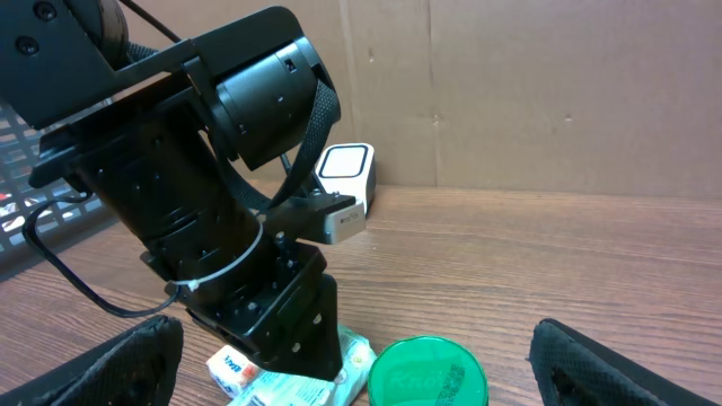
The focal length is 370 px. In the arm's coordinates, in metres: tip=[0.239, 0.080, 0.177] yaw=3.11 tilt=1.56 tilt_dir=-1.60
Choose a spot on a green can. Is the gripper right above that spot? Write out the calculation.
Green can: at (426, 372)
Where the gripper would land: below the image
Gap right in the image ≈ 0.027 m
Gap up in the image ≈ 0.074 m
Image right, in the arm's axes = (cos(yaw), sin(yaw)) = (cos(3.11), sin(3.11)) = (-1.000, 0.032)
Image up, in the arm's axes = (-sin(yaw), cos(yaw)) = (-0.032, -1.000)
Move = gap right × image right + gap up × image up = 0.027 × (-1.000, 0.032) + 0.074 × (-0.032, -1.000) = (-0.029, -0.073) m
Target = tip + move = (0.239, 0.080) + (-0.029, -0.073) = (0.210, 0.007) m
Length of the move = √((-0.029)² + (-0.073)²) = 0.079 m
Lined up (within 0.02 m)? 0.079 ≥ 0.02, so no
